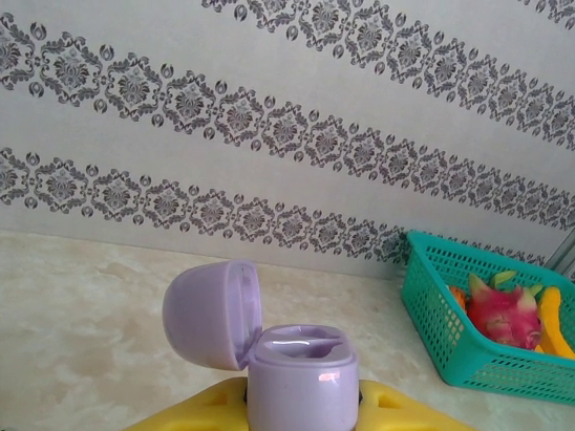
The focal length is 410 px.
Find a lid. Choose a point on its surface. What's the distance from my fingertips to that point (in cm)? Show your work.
Where the fingertips would meet: at (302, 405), depth ≈ 9.4 cm
Lid: at (212, 308), depth ≈ 8.0 cm
Forward = object depth - fingertip depth = 8.0 - 9.4 = -1.4 cm
Right of the fingertips ≈ -1.8 cm
Down from the fingertips ≈ -2.4 cm
Total distance = √(forward² + right² + down²) = √((-1.4)² + (-1.8)² + (-2.4)²) = 3.3 cm
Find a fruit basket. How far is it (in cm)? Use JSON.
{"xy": [468, 361], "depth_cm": 50.0}
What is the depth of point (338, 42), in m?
0.475
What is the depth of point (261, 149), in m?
0.525
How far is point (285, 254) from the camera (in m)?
0.632
